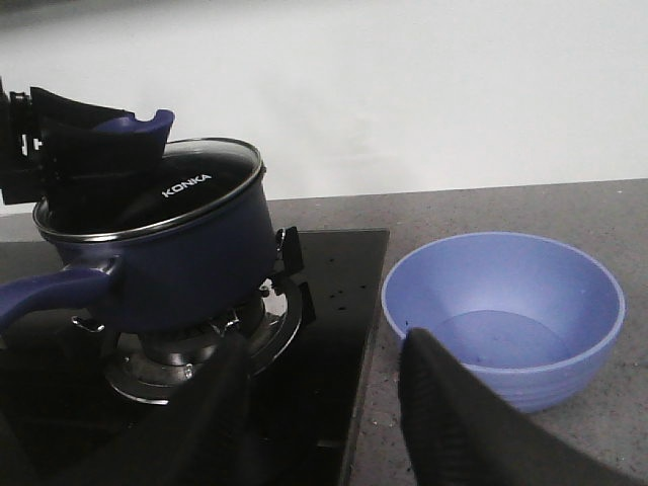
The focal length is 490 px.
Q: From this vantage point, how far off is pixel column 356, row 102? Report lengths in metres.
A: 0.594 m
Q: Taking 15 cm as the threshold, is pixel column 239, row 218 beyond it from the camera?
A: yes
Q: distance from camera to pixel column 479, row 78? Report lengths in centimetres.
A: 55.3 cm
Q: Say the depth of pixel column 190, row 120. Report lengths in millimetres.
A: 648 mm
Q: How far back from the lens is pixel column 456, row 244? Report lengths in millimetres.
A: 395 mm
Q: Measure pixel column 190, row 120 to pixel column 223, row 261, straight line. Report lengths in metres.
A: 0.356 m
